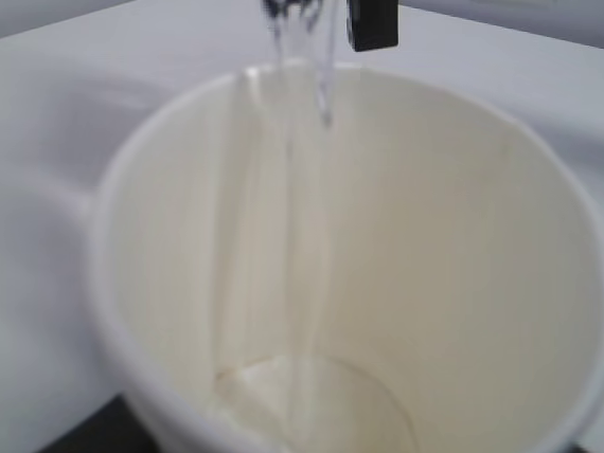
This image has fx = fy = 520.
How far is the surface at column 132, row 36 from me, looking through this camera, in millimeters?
The surface at column 132, row 36 sits about 432 millimeters away.

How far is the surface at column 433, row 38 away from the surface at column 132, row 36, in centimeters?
I'd say 28.0 centimeters.

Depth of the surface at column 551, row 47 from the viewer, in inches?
Roughly 20.4 inches.

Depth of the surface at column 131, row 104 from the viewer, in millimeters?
Maybe 328 millimeters.

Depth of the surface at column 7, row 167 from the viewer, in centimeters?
About 25.8 centimeters.

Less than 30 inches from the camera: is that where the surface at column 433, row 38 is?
yes

